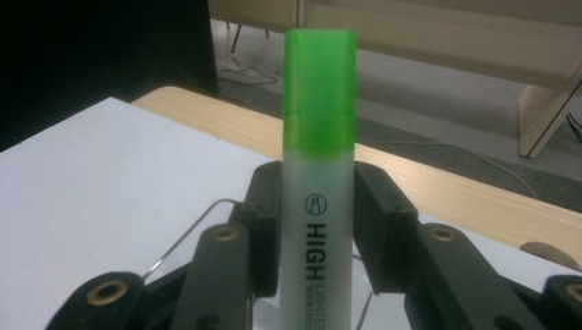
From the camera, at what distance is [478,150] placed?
142.4 cm

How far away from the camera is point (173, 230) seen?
0.259 m

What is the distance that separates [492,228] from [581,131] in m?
1.726

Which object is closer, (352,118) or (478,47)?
(352,118)

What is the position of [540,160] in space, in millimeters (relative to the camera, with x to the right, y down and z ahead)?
(1162, -28, 1371)

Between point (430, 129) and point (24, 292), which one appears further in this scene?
point (430, 129)

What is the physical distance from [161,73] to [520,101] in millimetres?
1888

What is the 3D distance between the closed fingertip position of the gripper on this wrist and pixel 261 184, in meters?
0.033

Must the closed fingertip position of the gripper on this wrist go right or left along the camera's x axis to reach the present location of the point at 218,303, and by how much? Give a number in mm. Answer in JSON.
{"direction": "left", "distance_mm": 21}

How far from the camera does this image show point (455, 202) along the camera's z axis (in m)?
0.312

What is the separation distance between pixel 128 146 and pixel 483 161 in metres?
1.486

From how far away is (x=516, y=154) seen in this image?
140.3 centimetres

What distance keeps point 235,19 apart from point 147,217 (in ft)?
5.560

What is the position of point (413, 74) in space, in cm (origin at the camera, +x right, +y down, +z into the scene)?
(83.9, -61.8, 200.8)

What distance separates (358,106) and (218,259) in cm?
172.4

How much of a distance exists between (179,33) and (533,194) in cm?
157.7

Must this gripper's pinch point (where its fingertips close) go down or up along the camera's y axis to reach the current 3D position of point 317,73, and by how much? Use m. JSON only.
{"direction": "up", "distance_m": 0.033}

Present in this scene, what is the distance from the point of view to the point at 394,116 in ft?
5.350

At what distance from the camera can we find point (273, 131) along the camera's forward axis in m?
0.404

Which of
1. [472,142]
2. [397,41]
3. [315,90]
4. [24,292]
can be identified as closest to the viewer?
[315,90]

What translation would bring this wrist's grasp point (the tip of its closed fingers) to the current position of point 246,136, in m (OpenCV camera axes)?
(-0.067, -0.047, 0.282)

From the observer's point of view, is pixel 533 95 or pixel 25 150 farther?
pixel 533 95

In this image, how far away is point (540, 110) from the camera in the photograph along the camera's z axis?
1312mm

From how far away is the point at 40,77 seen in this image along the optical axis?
816 mm

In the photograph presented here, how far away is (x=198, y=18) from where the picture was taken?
1235 mm

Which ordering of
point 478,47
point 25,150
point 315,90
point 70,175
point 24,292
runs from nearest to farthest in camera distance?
point 315,90, point 24,292, point 70,175, point 25,150, point 478,47

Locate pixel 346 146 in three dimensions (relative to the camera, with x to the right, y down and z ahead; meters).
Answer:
(0.015, -0.005, 0.080)
